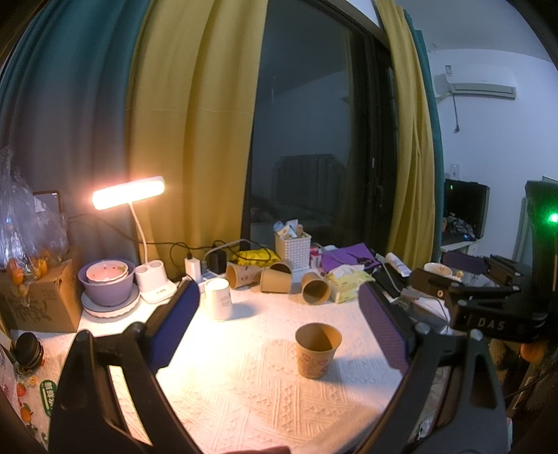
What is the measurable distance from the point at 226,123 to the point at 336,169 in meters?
0.885

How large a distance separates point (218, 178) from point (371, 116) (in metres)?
1.009

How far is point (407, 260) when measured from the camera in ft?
3.496

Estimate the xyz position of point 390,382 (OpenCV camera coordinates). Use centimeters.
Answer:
(19.4, 27.1, 25.5)

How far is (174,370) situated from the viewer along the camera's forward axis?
0.274m

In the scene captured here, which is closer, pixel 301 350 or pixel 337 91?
pixel 301 350

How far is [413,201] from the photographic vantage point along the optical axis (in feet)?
3.351

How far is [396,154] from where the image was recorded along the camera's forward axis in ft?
3.486

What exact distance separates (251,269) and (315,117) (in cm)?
92.3

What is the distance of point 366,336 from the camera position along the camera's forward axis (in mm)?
386

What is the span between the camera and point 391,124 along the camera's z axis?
1.051 metres

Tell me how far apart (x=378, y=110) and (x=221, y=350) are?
4.500ft

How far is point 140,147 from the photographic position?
411 millimetres

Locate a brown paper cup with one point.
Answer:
(317, 350)

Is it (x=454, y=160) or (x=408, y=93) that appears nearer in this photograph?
(x=408, y=93)

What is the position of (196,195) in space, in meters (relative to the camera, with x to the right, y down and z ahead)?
(-0.223, -0.082, 0.553)

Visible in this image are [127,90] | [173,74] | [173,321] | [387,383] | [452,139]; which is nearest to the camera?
[173,321]

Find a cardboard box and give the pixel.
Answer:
[35,297]

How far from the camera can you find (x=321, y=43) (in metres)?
0.974
